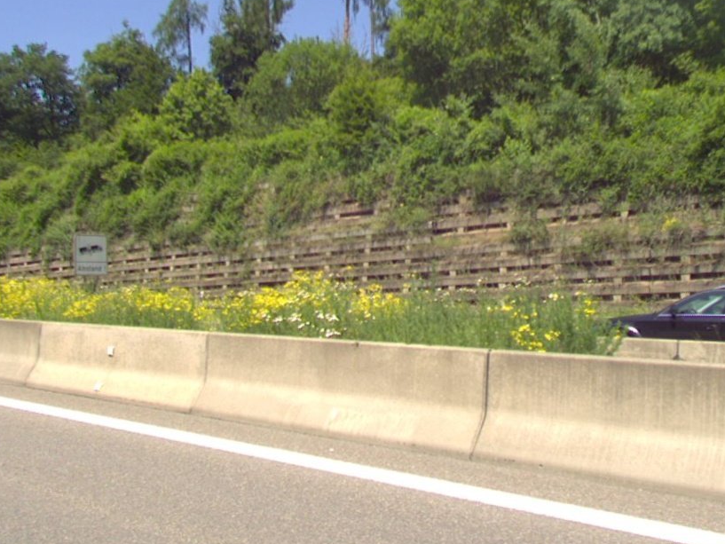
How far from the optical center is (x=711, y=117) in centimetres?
2918

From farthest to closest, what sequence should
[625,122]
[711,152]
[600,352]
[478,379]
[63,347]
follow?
[625,122]
[711,152]
[63,347]
[478,379]
[600,352]

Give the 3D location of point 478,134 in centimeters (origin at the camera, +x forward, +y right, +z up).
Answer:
(3632, 481, 551)

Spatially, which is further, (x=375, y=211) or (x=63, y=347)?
(x=375, y=211)

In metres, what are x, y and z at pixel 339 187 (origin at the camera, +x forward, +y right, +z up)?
(41.16, -1.05, 3.81)

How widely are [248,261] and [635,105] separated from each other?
2069cm

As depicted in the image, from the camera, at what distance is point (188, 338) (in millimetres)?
9372

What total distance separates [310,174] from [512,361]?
36519 millimetres

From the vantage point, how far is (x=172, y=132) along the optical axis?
5961 cm

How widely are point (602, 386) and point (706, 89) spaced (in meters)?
27.5

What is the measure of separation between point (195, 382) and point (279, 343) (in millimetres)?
1300

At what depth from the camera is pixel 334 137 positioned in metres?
41.2

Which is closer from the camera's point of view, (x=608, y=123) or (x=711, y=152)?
(x=711, y=152)

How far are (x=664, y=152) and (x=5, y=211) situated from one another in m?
48.2

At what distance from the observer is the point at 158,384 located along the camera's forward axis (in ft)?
31.3

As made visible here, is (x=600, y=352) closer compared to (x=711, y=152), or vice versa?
(x=600, y=352)

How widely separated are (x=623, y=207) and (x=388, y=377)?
25.6m

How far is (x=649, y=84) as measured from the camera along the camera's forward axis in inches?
1277

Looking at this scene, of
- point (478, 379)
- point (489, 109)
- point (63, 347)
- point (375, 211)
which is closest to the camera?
point (478, 379)

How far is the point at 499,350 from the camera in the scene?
8.13 m

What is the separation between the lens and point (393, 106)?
4136cm

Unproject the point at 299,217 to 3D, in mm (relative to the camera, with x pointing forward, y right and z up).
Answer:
(42766, -3014, 2555)

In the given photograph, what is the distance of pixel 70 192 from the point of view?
191 ft
